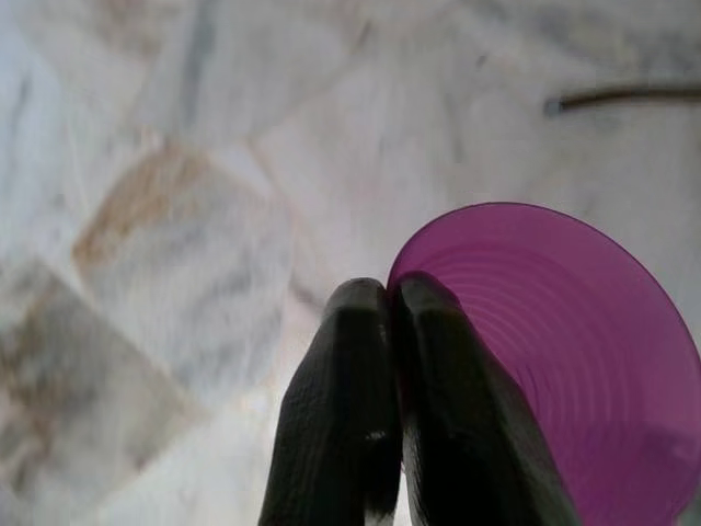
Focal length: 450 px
What distance is the purple plastic cup at (548, 351) from the camera at? Give it in inches.
Answer:
4.9 inches
What's the z-distance of the point at (179, 362) from the camera? Give it in inches.
Answer:
28.9 inches
Guess how far the point at (232, 152) is from the lens. Give it in inches.
Answer:
31.1 inches
What depth does the camera see the point at (89, 87) at? Give it in inches.
Answer:
33.5 inches
From the camera, how far is the point at (154, 281)? Give it in inches.
Answer:
30.3 inches
i need the depth for the point at (264, 425)
Give it in inches.
Answer:
26.8 inches
